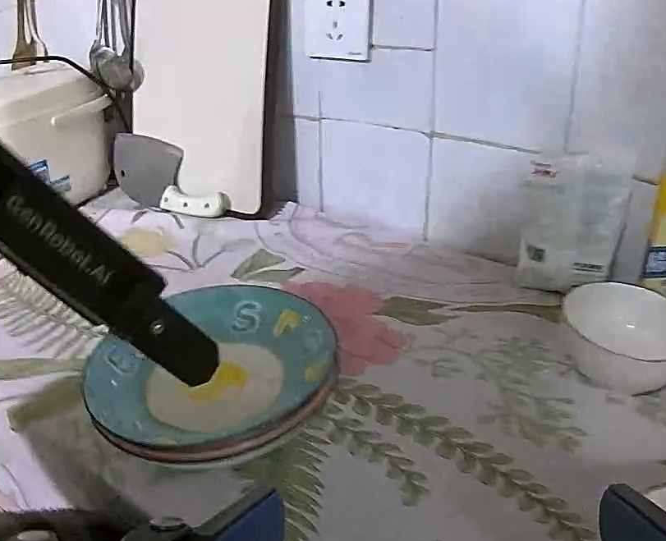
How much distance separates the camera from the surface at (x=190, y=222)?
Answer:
I'd say 0.803 m.
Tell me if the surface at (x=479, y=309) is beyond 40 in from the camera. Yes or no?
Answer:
No.
